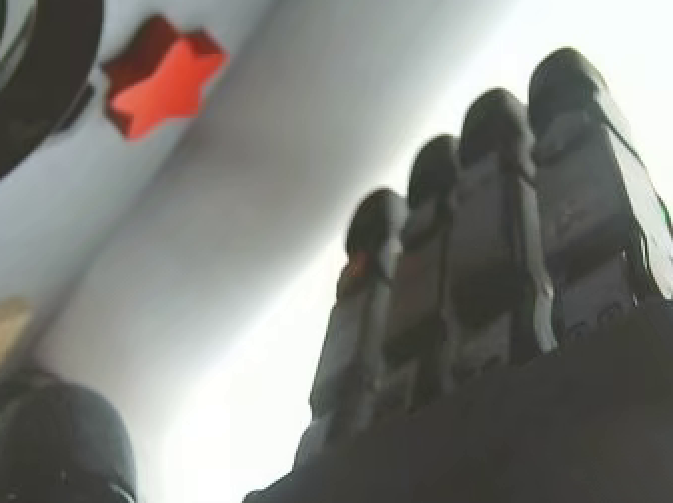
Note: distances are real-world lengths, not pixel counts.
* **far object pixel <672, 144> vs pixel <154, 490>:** Pixel <154, 490>.
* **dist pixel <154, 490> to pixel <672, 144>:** 423 millimetres.
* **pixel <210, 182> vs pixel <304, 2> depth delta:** 58 millimetres.
